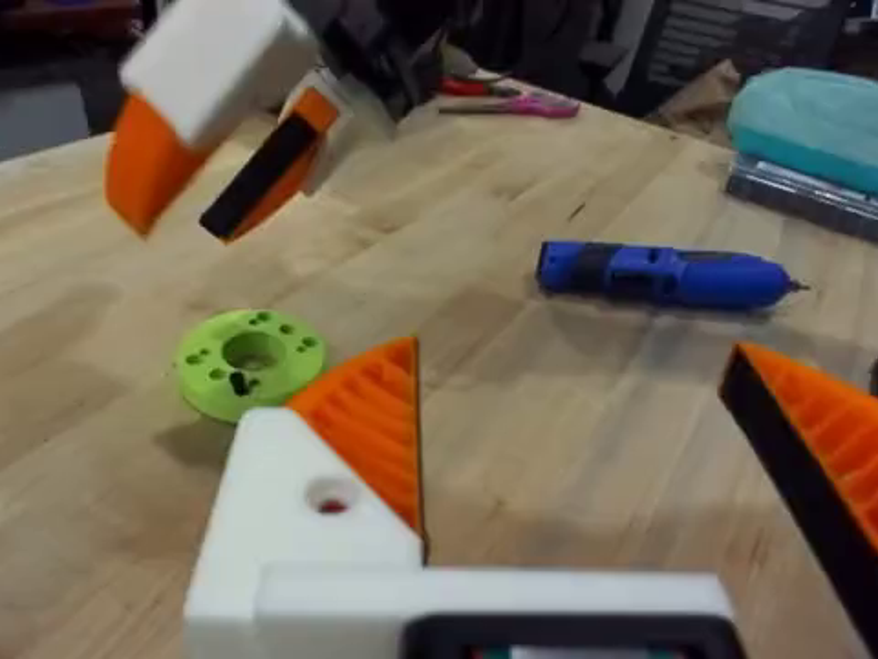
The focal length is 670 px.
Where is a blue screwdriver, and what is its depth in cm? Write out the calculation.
Location: (661, 273)
Opposite edges: (668, 307), (673, 247)
Span in the image = sqrt((673 - 668)^2 + (307 - 247)^2) = 60 px
Real span ≈ 4.8 cm
Depth = focal length * real span / span in the image = 670 * 4.8 / 60 = 53.6 cm
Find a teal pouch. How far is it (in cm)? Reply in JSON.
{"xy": [855, 118], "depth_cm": 70.3}
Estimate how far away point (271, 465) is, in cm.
12.0
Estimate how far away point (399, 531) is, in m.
0.108
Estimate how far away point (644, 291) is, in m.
0.528
